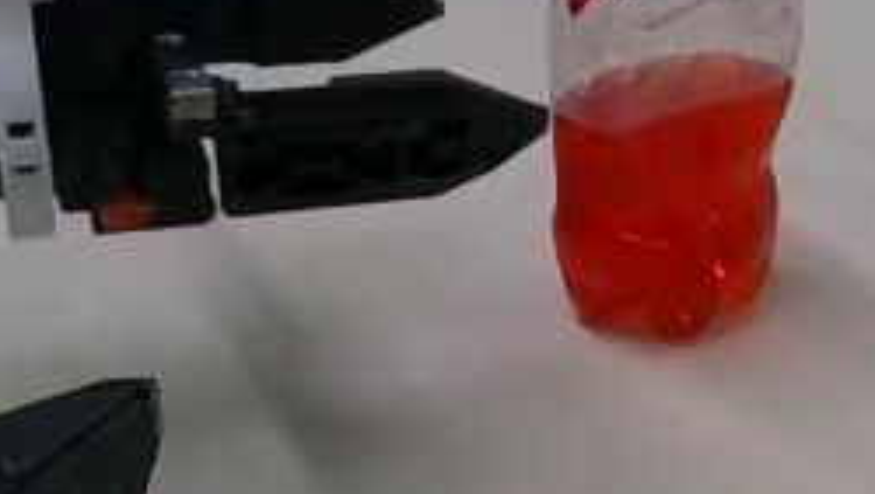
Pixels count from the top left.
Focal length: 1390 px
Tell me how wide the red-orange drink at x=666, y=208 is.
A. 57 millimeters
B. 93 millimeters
A
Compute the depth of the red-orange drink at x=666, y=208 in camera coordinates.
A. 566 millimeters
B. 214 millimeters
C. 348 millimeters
C
